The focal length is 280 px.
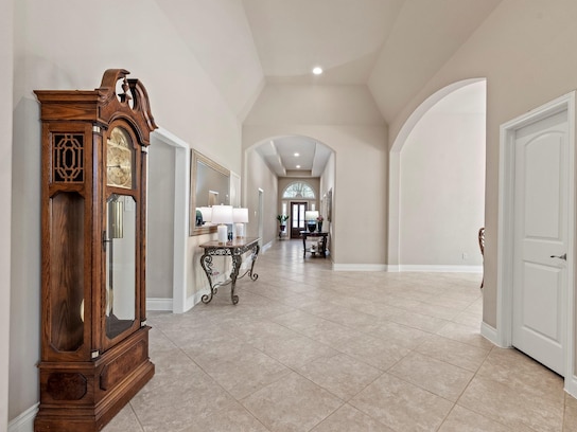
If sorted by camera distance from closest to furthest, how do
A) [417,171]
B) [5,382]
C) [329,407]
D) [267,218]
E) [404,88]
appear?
[5,382] < [329,407] < [404,88] < [417,171] < [267,218]

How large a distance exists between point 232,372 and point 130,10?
3033 mm

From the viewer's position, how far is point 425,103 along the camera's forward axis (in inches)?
169

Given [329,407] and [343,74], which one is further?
[343,74]

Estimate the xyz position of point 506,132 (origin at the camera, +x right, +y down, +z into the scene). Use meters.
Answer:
(2.06, -0.79, 2.51)

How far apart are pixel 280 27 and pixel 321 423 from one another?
4.66 metres

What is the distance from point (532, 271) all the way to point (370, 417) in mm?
1900

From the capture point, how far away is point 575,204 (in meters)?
1.79

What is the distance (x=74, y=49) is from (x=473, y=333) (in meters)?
4.12

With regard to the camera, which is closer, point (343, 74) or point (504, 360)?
point (504, 360)

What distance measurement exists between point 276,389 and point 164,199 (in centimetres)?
261

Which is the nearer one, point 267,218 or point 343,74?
point 343,74

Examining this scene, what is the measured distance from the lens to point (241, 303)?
3888mm

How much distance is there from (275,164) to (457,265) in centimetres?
784

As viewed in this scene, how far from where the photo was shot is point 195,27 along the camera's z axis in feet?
10.7

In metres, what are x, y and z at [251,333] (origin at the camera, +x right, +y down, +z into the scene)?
(-0.37, 1.21, 2.88)

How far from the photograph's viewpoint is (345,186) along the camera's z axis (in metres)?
6.23

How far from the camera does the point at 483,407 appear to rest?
167cm

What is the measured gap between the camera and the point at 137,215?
2.05 metres

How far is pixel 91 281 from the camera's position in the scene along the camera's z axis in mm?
1594

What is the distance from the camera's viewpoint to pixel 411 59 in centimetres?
409

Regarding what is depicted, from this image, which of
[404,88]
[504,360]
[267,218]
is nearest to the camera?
[504,360]

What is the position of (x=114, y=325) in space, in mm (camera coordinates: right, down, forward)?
(-1122, 712, 1863)
